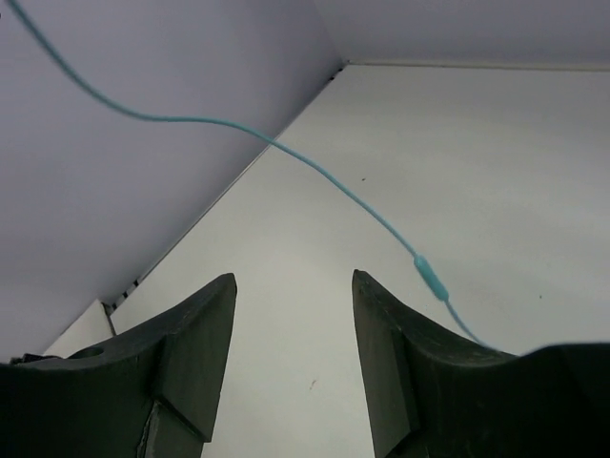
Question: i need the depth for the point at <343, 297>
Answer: Approximately 44.6 cm.

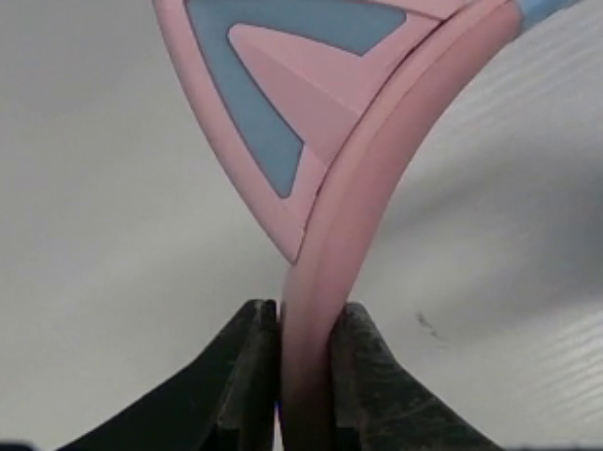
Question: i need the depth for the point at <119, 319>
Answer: Approximately 30.3 cm.

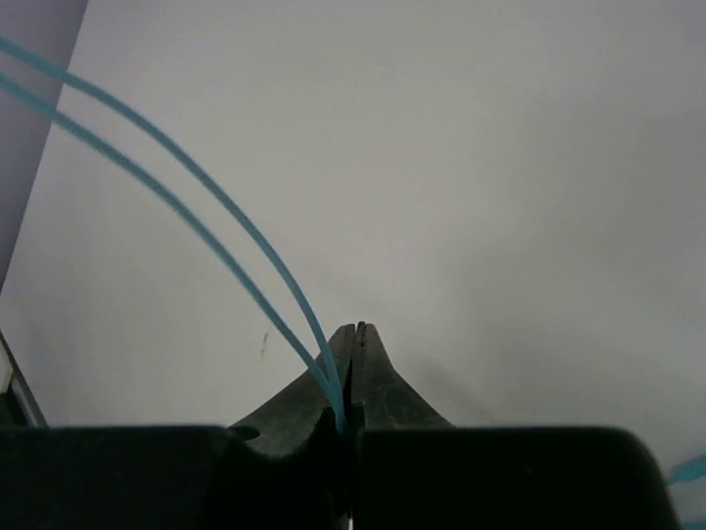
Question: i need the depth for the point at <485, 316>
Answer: Approximately 17.9 cm.

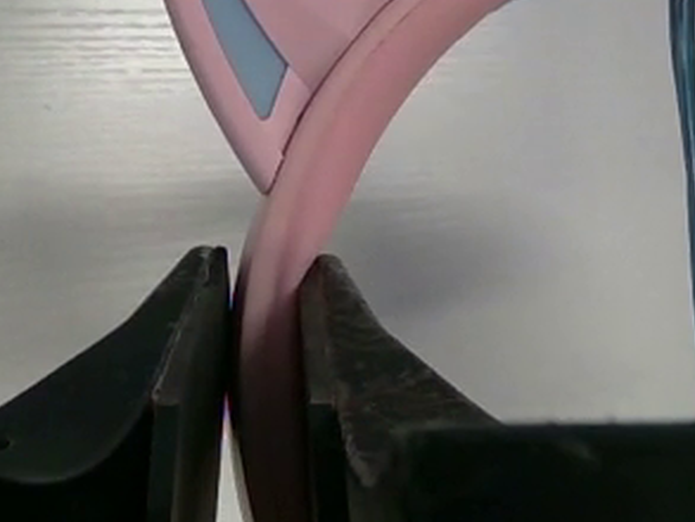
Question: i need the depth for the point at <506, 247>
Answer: Approximately 30.8 cm.

